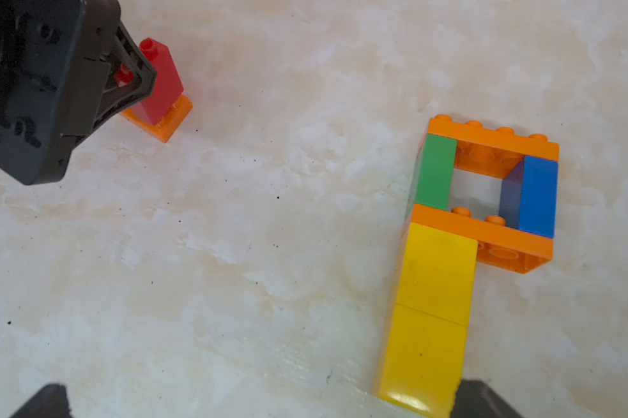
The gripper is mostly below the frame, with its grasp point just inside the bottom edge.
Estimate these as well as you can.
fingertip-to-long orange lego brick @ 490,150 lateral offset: Right: 12.3 centimetres
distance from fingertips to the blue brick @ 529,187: 18.4 centimetres
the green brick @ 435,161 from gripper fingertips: 17.1 centimetres
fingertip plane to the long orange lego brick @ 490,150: 14.7 centimetres
